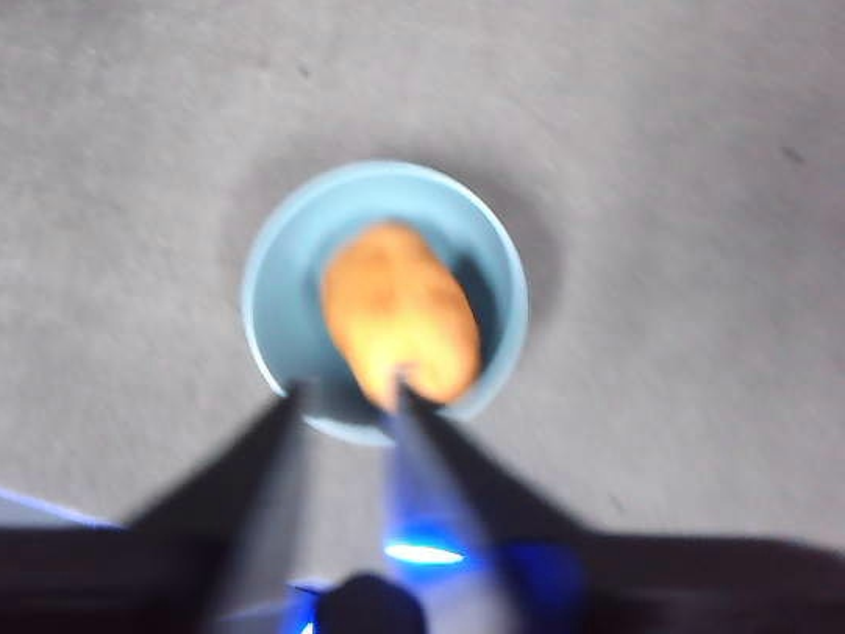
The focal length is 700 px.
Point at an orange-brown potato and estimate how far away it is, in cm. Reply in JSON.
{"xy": [399, 317], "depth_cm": 28.7}
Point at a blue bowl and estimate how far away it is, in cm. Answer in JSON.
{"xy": [350, 197], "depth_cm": 32.9}
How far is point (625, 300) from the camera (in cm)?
34.0
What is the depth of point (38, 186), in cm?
39.9
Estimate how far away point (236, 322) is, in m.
0.367
